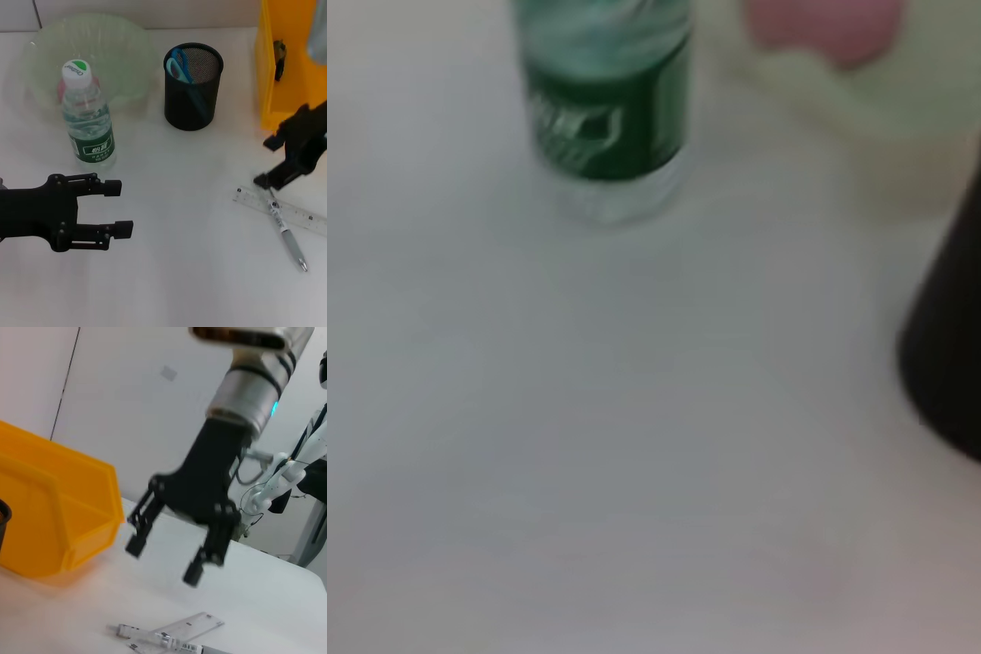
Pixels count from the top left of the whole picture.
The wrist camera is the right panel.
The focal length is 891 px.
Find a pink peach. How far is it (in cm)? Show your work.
Location: (822, 30)
Edge pixels: (751, 35), (895, 35)
Apparent size = 895 - 751 = 144 px
Actual size ≈ 5.7 cm
Depth = focal length * actual size / apparent size = 891 * 5.7 / 144 = 35.3 cm
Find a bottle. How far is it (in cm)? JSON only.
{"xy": [608, 104], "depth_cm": 29.8}
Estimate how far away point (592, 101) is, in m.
0.30
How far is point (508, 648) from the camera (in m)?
0.28
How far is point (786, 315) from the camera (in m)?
0.33
